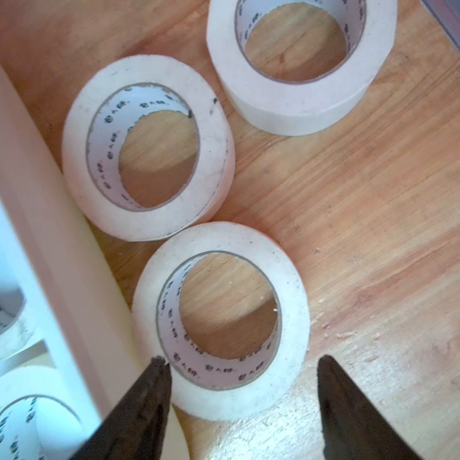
Going 21 cm along the direction the fingers point: short of the cream masking-tape roll at <143, 85> still?
Nope.

Which direction, left or right, aligns the end effector with the cream masking-tape roll at <143, 85>? Answer in a sentence.
To grasp the cream masking-tape roll at <143, 85>, the jaws have to slide left.

Give the up/down error between the gripper's forward axis and the cream masking-tape roll at <143, 85>, measured in the wrist camera view. Use centimeters. Answer in a sentence.
In end-effector coordinates, the vertical delta from the gripper's pointing axis to the cream masking-tape roll at <143, 85> is 8.9 cm up.

